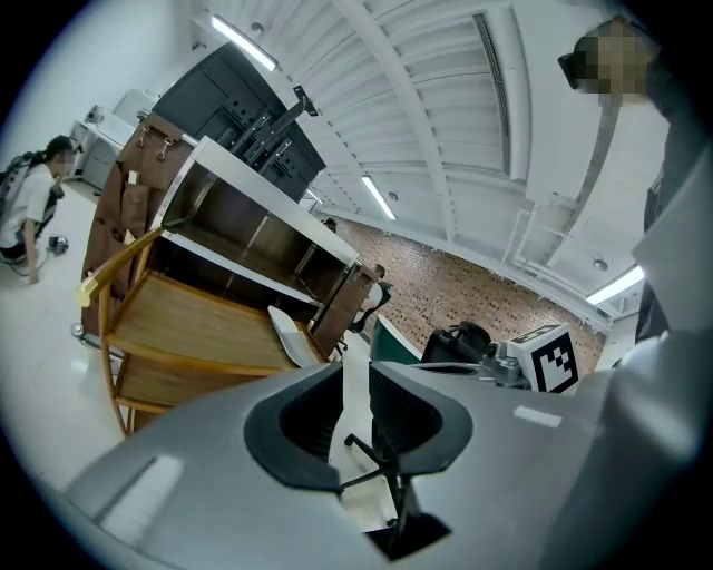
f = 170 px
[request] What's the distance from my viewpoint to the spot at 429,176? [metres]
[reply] 2.385 m.
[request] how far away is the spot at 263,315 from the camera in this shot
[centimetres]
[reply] 60.2 cm.
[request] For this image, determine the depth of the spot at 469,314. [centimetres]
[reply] 265.8 cm.
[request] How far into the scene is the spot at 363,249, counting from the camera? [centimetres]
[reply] 440.5 cm.
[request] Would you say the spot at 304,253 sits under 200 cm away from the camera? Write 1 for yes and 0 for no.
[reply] 1
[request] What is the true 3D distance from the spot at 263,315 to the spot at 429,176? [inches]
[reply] 119.6 in.
